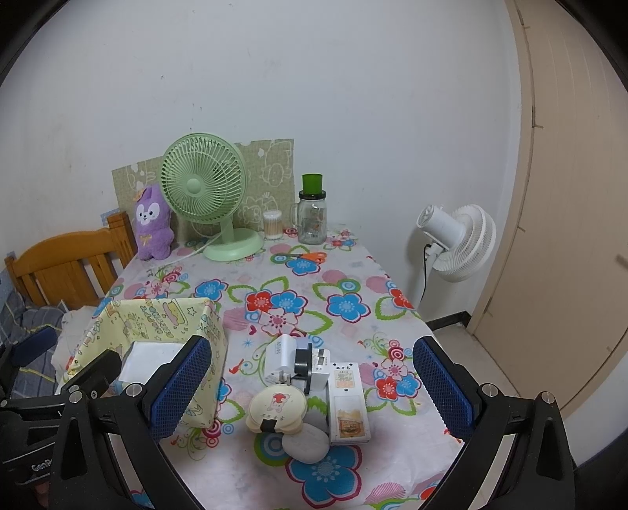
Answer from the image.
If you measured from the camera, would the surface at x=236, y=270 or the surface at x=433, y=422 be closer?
Should be the surface at x=433, y=422.
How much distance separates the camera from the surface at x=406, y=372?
Roughly 31.0 centimeters.
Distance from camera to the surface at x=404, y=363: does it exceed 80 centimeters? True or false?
false
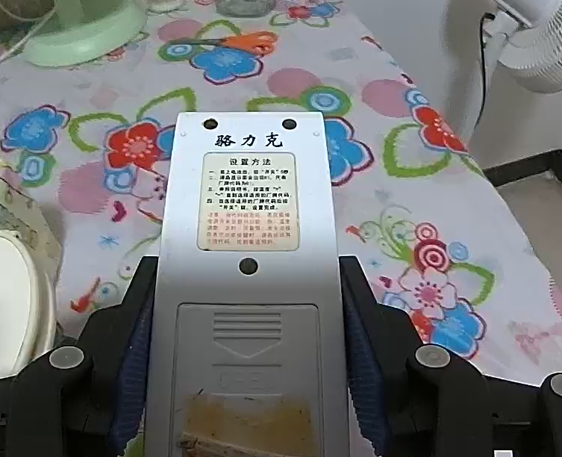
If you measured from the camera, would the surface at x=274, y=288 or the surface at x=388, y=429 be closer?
Should be the surface at x=388, y=429.
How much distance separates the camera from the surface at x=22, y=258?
Roughly 11.6 centimeters.
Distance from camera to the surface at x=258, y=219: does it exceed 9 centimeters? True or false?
true
